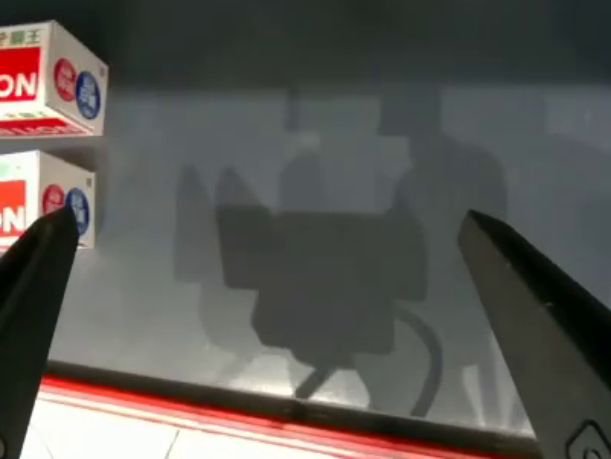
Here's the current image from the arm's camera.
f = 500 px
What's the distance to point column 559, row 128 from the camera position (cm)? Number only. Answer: 20.6
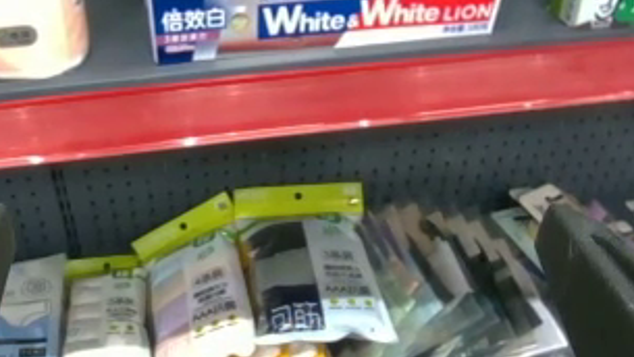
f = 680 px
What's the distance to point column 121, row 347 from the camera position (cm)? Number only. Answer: 69.4
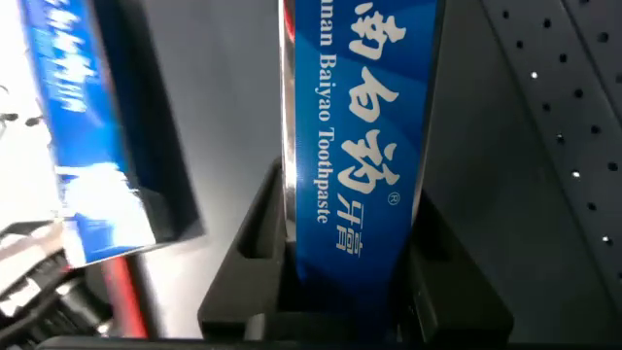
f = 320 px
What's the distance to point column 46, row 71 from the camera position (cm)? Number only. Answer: 16.8
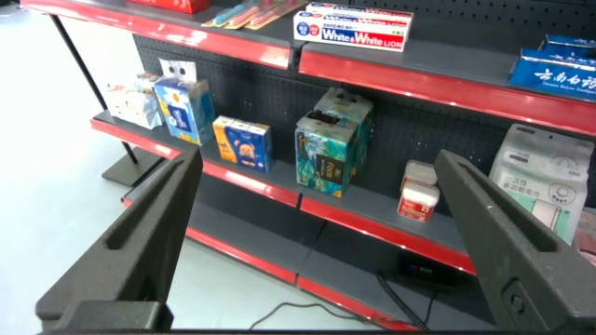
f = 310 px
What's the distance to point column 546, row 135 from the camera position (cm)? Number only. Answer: 69.6
